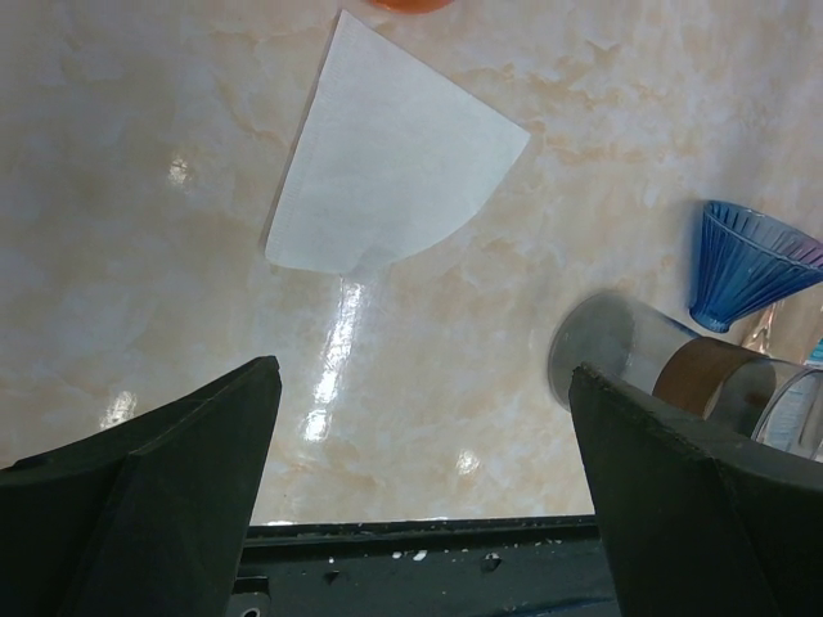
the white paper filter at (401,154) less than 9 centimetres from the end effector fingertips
no
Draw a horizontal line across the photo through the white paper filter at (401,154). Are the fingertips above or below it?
below
